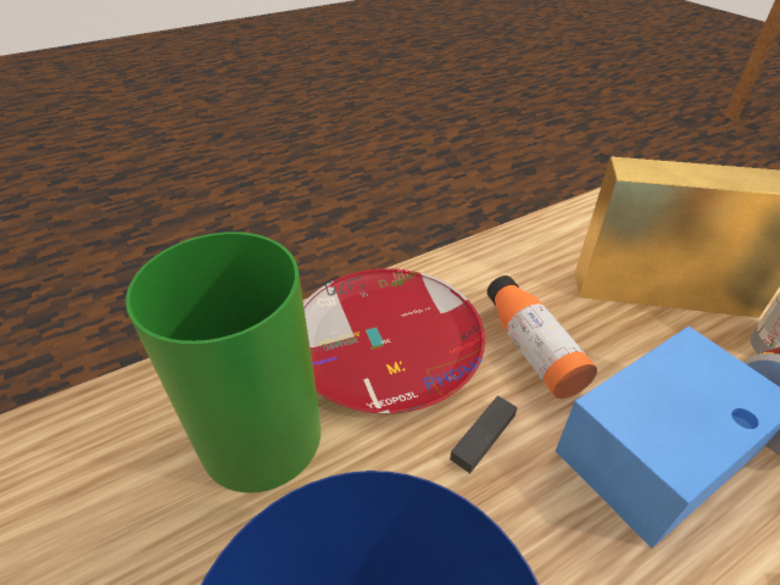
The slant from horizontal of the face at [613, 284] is 90°.
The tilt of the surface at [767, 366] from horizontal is 89°.
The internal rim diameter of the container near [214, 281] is 0.096m.
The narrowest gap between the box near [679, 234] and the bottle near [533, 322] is 0.063m.
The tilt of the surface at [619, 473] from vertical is 0°.
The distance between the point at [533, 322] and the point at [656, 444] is 0.150m.
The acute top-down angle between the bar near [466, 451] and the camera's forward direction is 40°.
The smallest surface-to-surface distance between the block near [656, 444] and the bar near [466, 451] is 0.041m.
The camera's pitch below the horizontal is 43°.
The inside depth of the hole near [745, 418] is 0.010m.
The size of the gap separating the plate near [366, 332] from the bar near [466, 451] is 0.027m.
